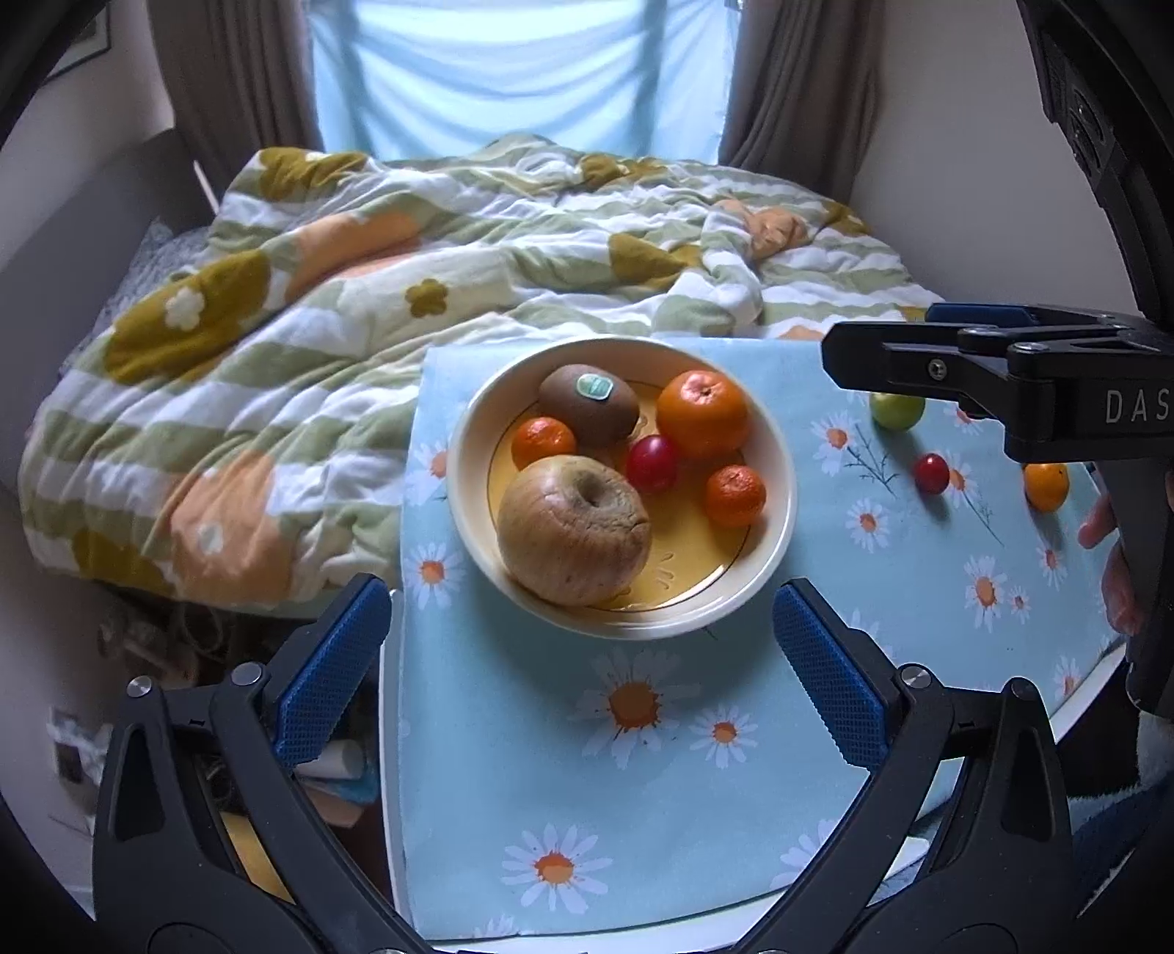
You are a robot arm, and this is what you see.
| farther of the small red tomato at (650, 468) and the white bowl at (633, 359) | white bowl |
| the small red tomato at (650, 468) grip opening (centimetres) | 3 |
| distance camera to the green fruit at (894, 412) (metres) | 0.29 |
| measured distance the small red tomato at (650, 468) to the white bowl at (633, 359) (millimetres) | 92 |
